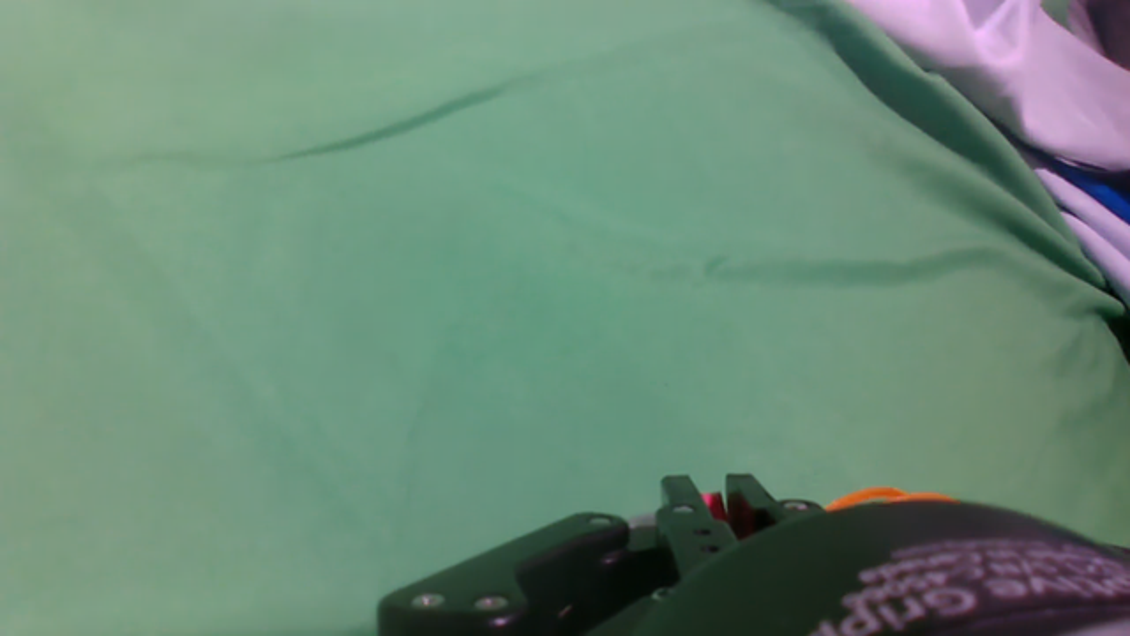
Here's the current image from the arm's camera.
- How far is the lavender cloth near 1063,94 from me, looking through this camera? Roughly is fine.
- 537 mm
